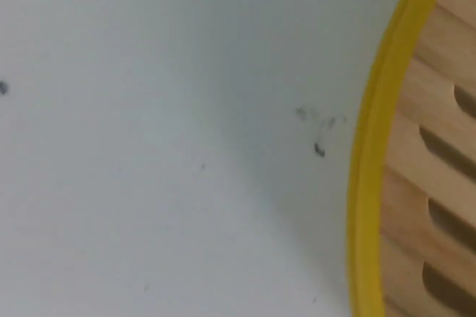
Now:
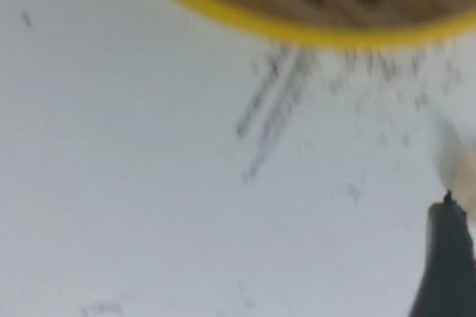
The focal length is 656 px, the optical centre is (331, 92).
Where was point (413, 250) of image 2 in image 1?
out of view
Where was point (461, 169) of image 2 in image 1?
out of view
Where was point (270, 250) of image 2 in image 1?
out of view
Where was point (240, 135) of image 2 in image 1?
out of view
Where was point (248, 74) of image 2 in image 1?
out of view
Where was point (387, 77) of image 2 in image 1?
out of view
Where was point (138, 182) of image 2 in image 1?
out of view
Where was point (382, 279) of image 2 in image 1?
out of view
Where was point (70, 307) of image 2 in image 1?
out of view
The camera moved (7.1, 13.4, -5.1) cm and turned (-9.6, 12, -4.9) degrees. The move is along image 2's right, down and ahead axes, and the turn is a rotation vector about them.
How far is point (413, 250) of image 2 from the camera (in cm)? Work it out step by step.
Match in image 1: out of view, so can't triangulate
Estimated depth: about 30.4 cm
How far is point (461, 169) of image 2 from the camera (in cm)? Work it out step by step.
Match in image 1: out of view, so can't triangulate
Estimated depth: about 30.2 cm
